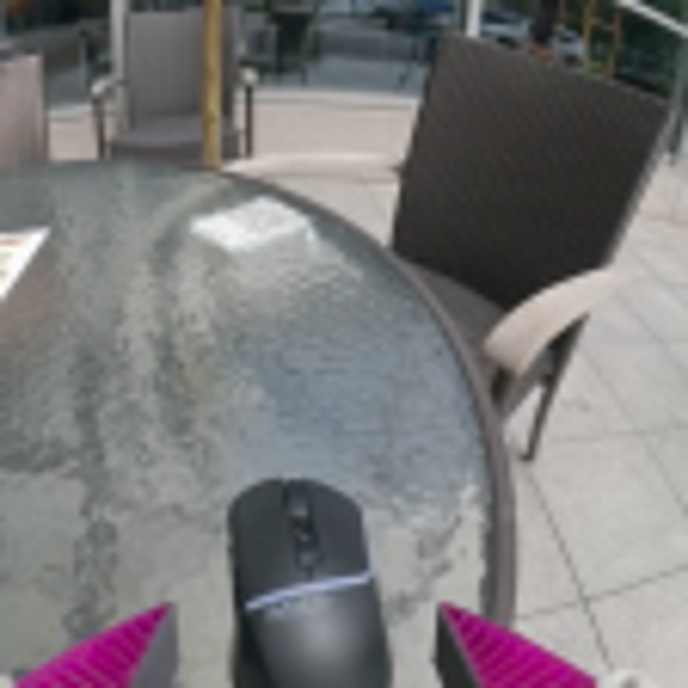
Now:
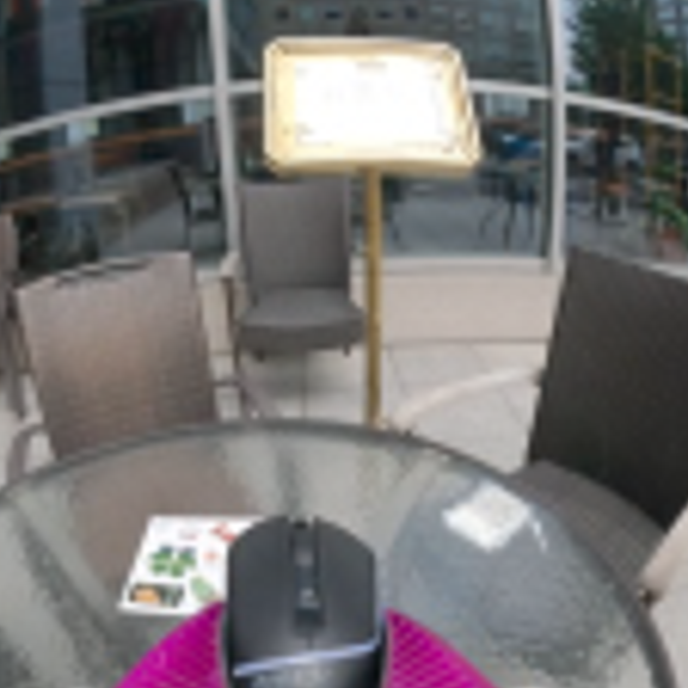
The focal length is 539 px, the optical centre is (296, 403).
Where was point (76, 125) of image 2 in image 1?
out of view
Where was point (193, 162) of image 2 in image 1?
[86, 1]
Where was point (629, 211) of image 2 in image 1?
hidden
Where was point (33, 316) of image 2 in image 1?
out of view
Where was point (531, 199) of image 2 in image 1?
hidden
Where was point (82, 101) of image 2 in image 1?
out of view
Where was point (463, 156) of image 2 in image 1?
out of view
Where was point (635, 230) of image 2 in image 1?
hidden
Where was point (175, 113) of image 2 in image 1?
out of view
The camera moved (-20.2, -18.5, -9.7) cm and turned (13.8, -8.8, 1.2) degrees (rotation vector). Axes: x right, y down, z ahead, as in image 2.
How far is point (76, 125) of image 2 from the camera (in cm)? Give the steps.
Same point in image 1: out of view, so can't triangulate
Depth by eye ≈ 255.7 cm
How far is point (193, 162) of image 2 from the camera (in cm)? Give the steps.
Same point in image 1: (86, 1)
Lens distortion: too large to triangulate
Depth by eye ≈ 266.2 cm
